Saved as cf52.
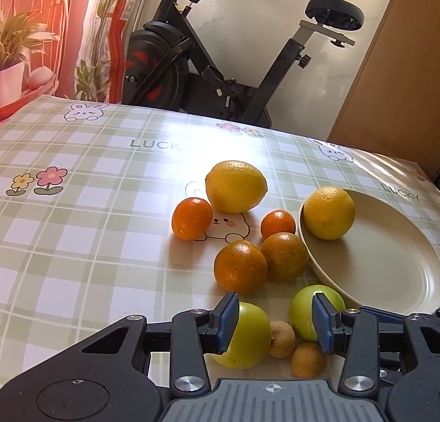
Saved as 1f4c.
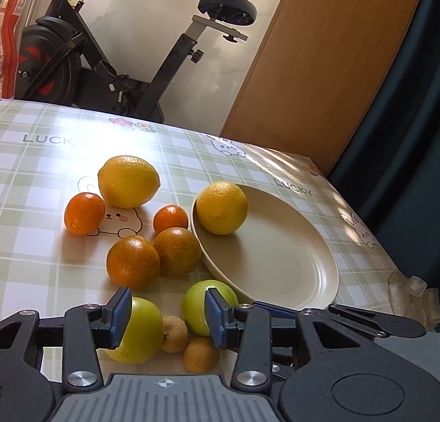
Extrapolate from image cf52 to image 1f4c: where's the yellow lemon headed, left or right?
Left

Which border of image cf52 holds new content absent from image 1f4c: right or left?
Left

